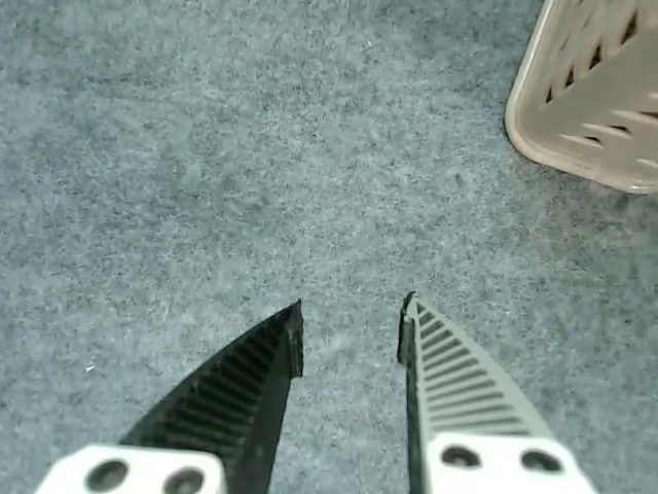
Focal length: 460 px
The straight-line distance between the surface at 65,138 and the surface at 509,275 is 18.8 cm.
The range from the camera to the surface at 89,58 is 19.1 cm.
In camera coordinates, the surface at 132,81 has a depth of 19.0 cm.
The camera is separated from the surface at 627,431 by 18.0 cm.
